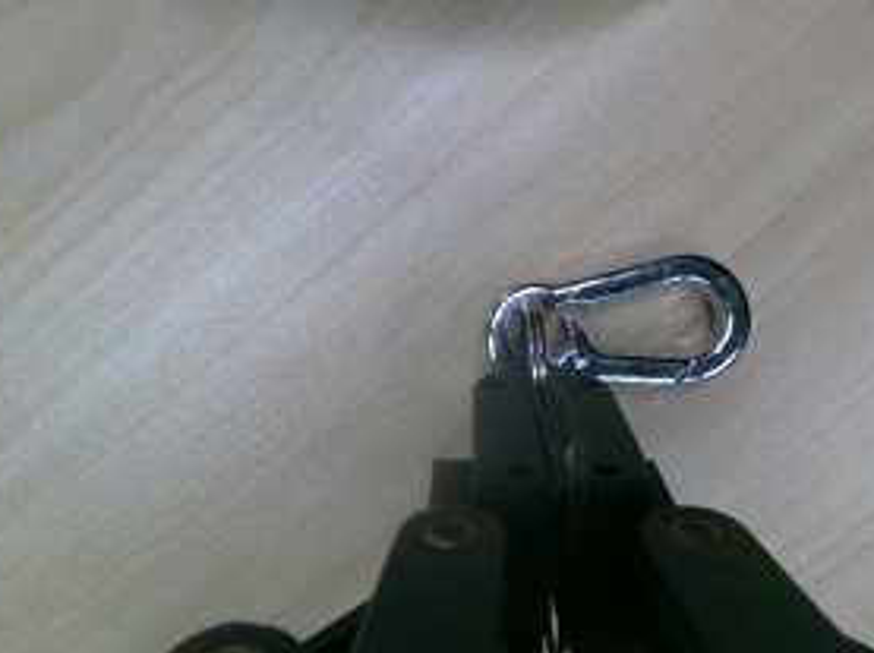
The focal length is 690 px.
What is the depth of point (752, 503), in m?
0.132
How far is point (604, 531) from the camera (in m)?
0.079
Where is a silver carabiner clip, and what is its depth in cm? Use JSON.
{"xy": [695, 272], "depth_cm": 12.5}
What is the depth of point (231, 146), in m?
0.119
